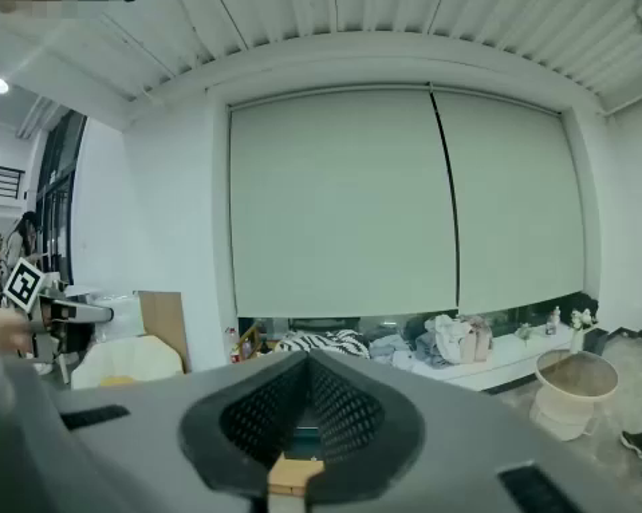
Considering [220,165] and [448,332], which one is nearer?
[448,332]

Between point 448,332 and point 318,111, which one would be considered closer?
point 448,332

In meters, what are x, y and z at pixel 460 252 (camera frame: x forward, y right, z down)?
(1.366, 1.049, -0.027)

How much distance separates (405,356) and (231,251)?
5.076 feet

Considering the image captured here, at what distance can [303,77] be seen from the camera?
1.271 meters

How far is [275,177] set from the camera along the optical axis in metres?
1.465

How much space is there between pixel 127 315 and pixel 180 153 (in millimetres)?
1617

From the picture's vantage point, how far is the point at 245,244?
151.8cm

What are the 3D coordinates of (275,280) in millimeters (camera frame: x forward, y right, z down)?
(1506, -346, 184)

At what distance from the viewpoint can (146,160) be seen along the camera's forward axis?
1.345 m

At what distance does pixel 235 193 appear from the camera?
1.506 meters

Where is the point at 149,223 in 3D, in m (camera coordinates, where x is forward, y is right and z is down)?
(1.369, -1.439, -0.280)

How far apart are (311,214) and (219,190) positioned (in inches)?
29.18

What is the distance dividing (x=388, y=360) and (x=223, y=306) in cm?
127.3

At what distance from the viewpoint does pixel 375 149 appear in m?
1.384

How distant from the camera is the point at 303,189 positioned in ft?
4.756

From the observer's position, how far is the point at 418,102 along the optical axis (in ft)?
4.351

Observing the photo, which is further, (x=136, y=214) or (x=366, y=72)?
(x=136, y=214)

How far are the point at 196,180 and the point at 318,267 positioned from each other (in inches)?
44.58

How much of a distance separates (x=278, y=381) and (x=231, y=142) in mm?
1891

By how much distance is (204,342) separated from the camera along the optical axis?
1378mm
